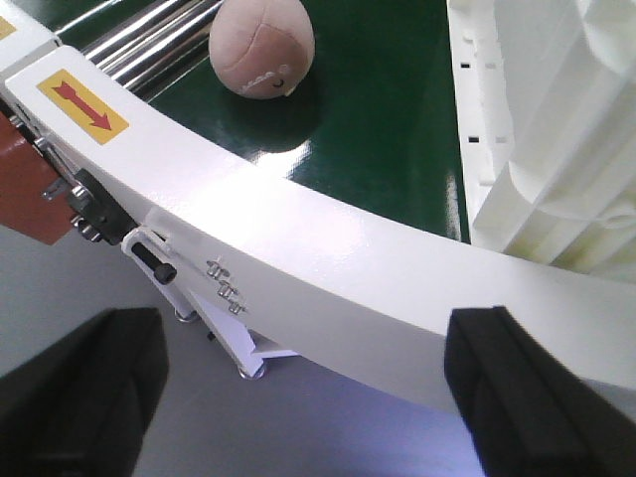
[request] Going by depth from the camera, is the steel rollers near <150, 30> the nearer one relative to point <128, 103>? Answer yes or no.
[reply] No
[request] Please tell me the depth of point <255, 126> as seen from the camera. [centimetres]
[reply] I'd say 40.8 cm.
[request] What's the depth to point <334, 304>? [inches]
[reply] I'd estimate 12.1 in.
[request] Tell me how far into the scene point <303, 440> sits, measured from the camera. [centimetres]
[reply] That's 107.0 cm.
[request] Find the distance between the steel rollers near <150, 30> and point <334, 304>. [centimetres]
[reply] It's about 33.5 cm.
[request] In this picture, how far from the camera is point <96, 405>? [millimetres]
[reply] 84 mm or so.
